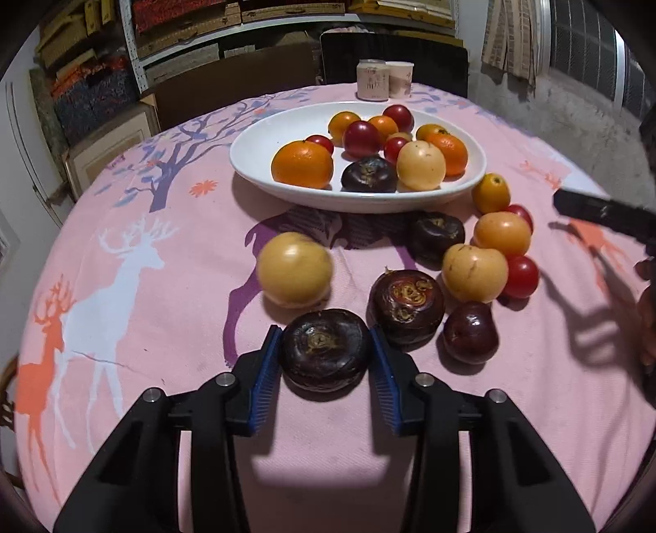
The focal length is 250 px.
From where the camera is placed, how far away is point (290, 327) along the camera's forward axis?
0.114m

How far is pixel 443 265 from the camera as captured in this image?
4.90 inches

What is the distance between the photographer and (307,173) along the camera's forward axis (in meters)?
0.168

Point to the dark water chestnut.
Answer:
[325,348]

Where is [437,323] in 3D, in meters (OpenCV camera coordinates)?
(0.055, 0.026, 0.112)

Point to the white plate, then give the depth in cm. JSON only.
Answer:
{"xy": [254, 160], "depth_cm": 22.9}

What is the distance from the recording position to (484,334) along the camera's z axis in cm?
10.0

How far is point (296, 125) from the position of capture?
289 mm

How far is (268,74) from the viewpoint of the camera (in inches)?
37.65

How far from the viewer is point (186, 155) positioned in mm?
307

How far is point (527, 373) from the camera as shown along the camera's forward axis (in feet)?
0.328

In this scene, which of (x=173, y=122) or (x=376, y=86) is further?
(x=173, y=122)

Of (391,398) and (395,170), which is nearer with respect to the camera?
(391,398)

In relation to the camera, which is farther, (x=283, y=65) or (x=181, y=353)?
(x=283, y=65)

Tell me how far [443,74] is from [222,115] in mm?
1454

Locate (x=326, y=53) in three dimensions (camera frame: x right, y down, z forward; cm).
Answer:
(1.0, -105.5, 88.7)

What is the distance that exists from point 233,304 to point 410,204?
12.7 centimetres

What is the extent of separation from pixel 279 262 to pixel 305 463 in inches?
3.81

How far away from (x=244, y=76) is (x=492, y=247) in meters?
1.327
